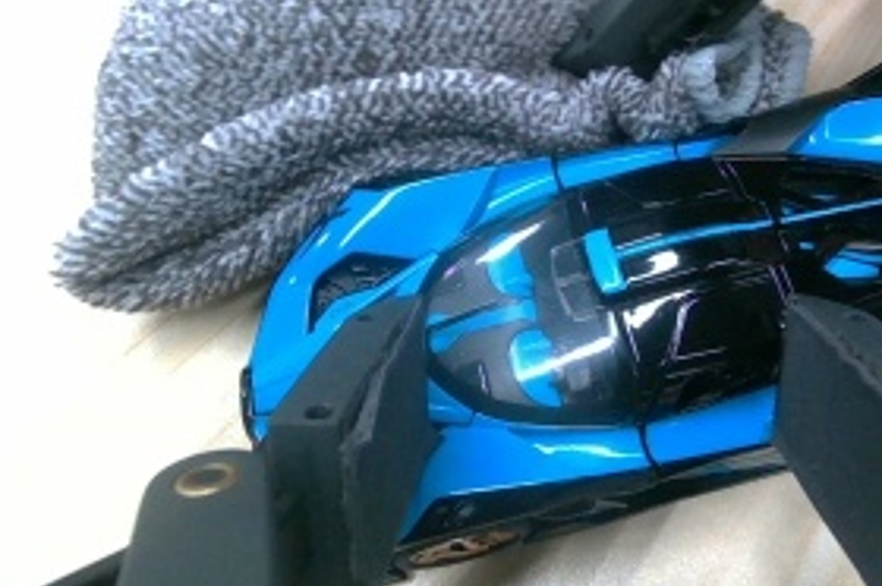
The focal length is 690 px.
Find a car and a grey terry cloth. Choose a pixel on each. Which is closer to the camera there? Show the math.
Car: at (600, 269), depth ≈ 9.5 cm
Grey terry cloth: at (332, 51), depth ≈ 12.7 cm
Compare the depths: 9.5 < 12.7
Closer to the camera: car
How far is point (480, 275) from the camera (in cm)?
10.4
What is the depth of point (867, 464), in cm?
7.2
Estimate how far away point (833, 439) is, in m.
0.08
